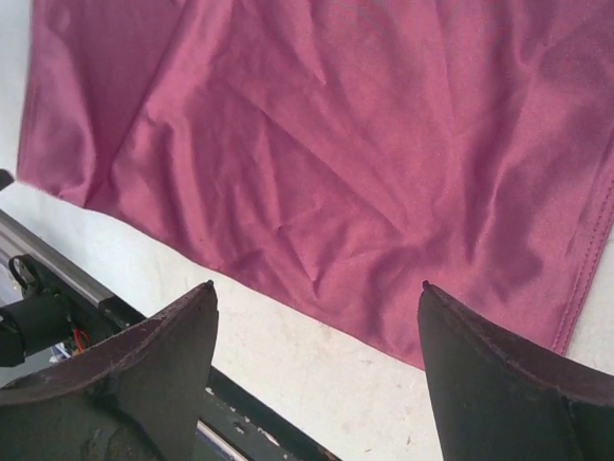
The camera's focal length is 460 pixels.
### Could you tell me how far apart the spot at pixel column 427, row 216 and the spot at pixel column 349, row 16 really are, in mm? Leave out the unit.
123

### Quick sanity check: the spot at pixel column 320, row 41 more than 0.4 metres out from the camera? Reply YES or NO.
NO.

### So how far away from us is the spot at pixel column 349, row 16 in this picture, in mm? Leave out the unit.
260

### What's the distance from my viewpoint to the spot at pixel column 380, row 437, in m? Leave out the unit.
0.324

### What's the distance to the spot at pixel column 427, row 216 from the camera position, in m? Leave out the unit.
0.262

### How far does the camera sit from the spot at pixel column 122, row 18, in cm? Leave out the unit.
37.4

